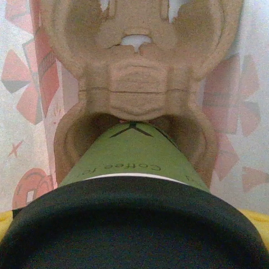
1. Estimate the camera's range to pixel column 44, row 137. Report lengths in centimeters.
16.5 centimeters.
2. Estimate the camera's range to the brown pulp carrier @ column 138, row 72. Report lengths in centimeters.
14.1 centimeters.
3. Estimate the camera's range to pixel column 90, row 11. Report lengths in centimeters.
14.0 centimeters.
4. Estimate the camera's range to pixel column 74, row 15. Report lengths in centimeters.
13.4 centimeters.
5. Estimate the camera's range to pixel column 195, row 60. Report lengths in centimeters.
14.3 centimeters.
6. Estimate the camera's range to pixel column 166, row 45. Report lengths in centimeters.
14.8 centimeters.
